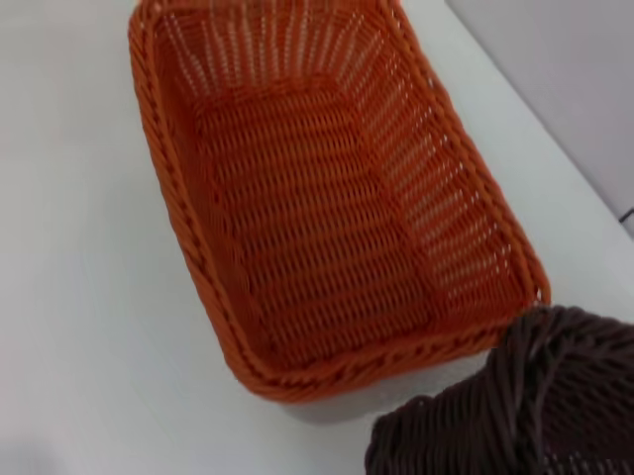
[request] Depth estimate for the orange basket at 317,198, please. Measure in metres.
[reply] ~0.454 m
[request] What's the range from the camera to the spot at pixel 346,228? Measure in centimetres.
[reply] ~44.6 cm
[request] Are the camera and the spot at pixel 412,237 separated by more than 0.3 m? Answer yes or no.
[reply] yes
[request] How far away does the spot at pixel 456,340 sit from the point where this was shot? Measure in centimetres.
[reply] ~33.6 cm
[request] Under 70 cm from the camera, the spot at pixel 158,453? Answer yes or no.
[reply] yes
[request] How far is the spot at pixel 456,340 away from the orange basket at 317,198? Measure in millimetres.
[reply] ~166 mm
